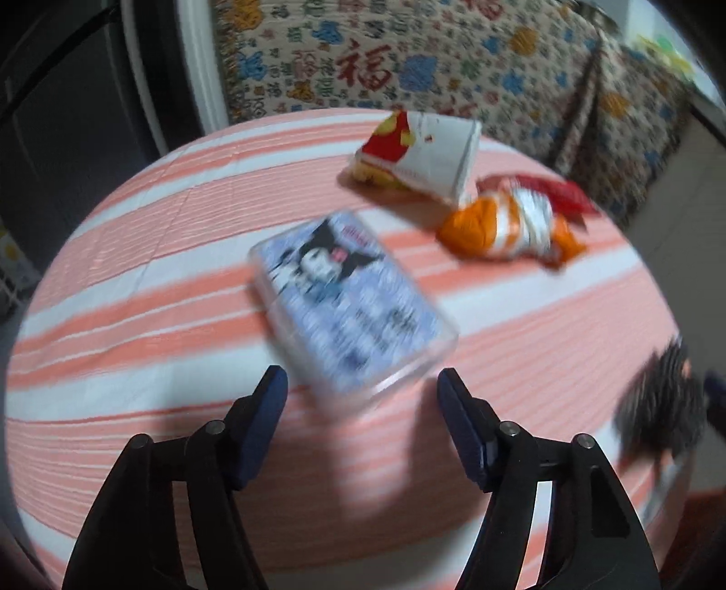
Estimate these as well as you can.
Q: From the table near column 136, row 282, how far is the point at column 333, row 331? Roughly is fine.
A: I'd say 15 cm.
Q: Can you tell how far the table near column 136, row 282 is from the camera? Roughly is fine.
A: I'd say 15 cm.
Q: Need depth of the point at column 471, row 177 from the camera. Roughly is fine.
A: The point at column 471, row 177 sits about 23 cm away.
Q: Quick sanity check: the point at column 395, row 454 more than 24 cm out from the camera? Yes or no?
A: No.
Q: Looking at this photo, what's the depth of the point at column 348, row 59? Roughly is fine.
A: Roughly 42 cm.
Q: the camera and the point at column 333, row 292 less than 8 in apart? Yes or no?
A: Yes.
